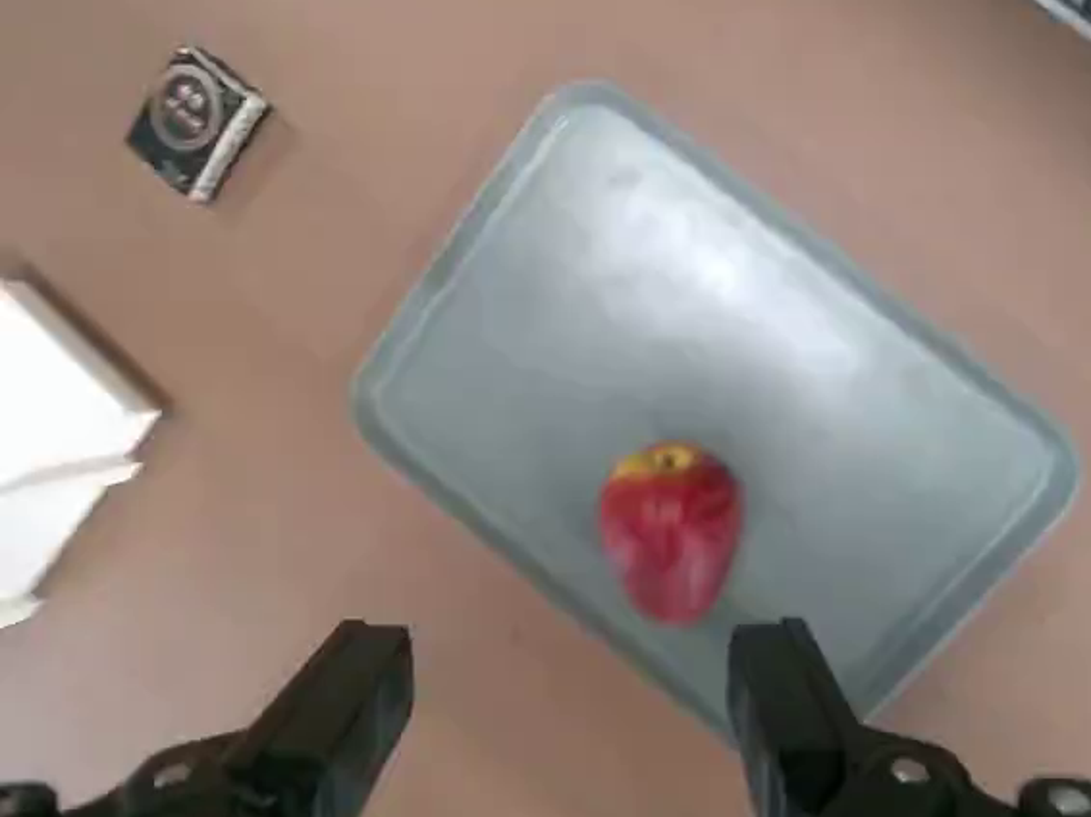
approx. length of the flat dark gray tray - 35.6cm
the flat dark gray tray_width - 25.4cm
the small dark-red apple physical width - 7.1cm
